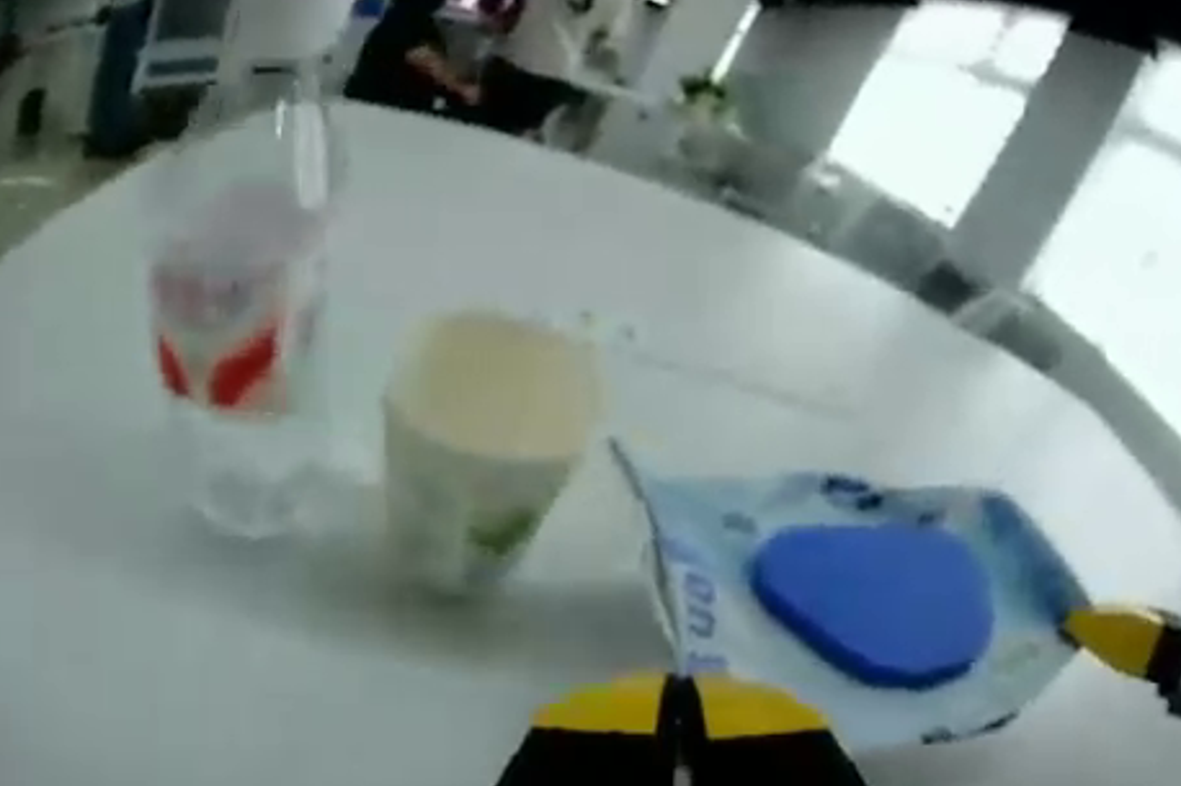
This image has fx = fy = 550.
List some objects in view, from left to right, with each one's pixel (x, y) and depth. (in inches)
- paper cup: [488, 418]; 5.5 in
- green potted plant: [702, 96]; 104.2 in

